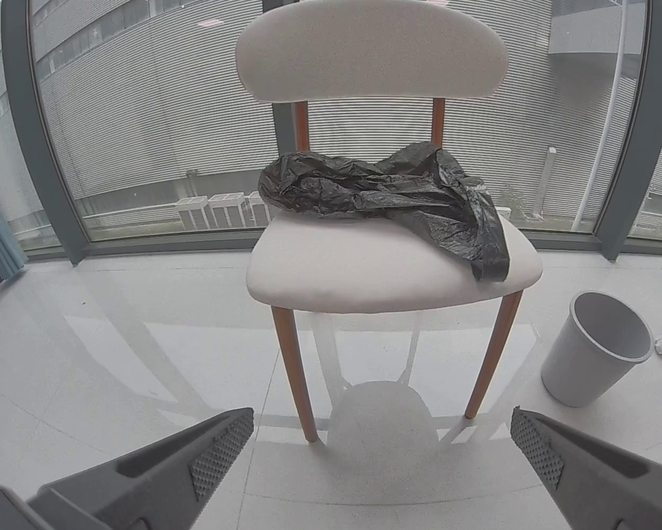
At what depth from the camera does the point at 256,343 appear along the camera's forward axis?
77.0 centimetres

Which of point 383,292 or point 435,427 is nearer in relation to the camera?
point 383,292

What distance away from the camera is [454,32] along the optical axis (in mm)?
340

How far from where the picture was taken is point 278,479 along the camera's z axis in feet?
1.522

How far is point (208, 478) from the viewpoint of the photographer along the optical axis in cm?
6.8

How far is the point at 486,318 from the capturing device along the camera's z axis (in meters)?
0.734

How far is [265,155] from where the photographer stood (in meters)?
1.008

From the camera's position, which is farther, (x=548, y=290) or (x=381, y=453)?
(x=548, y=290)

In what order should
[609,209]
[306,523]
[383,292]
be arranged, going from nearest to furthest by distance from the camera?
[383,292]
[306,523]
[609,209]

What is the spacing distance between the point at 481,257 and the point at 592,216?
52.58 inches

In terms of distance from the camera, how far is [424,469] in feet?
1.458

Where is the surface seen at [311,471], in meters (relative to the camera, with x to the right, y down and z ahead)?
(-0.051, 0.410, 0.471)

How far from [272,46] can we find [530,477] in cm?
92.4

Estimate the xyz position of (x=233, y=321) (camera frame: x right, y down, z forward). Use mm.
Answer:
(-306, 172, 843)

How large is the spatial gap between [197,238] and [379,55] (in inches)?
42.68

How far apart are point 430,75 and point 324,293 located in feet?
1.319

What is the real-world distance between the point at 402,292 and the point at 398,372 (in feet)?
1.407

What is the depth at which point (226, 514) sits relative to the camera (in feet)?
1.342

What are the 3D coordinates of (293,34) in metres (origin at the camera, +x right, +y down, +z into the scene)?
(-0.069, -0.351, 0.354)

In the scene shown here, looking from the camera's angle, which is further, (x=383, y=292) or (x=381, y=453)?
(x=381, y=453)

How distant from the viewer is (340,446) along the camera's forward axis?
19.89 inches

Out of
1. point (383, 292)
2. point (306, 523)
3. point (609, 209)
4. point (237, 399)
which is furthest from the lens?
point (609, 209)

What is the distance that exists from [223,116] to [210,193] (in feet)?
1.071
